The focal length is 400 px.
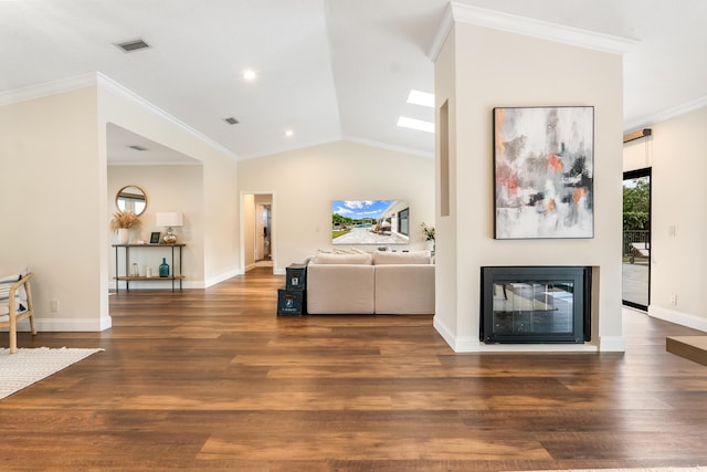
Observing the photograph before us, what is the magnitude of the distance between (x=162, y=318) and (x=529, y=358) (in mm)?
4260

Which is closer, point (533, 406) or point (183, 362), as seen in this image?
point (533, 406)

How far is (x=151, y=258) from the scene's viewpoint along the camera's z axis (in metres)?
7.74

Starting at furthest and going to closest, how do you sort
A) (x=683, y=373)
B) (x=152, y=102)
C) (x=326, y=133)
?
(x=326, y=133) > (x=152, y=102) > (x=683, y=373)

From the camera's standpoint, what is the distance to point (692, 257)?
461cm

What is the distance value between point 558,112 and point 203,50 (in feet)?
12.0

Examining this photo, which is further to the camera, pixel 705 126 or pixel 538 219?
pixel 705 126

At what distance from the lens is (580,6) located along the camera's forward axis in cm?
321

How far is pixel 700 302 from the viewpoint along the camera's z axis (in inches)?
177

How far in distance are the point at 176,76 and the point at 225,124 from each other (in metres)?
2.23

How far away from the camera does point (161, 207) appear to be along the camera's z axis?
7.74 meters

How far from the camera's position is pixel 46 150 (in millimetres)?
4445

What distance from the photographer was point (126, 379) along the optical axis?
3014 mm

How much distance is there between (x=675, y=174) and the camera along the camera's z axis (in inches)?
189

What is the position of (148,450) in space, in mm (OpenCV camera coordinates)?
(-1048, 1096, 2047)

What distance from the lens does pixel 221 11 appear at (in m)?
3.69

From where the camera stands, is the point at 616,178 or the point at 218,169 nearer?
the point at 616,178

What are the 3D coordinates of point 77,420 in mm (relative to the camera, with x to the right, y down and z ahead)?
(-1631, 1092, 2369)

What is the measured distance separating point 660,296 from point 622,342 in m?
2.04

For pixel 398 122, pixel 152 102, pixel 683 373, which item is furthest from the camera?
pixel 398 122

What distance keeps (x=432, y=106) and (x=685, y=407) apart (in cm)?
498

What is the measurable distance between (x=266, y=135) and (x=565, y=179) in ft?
20.2

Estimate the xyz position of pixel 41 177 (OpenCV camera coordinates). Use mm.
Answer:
(-3465, -650, 4445)
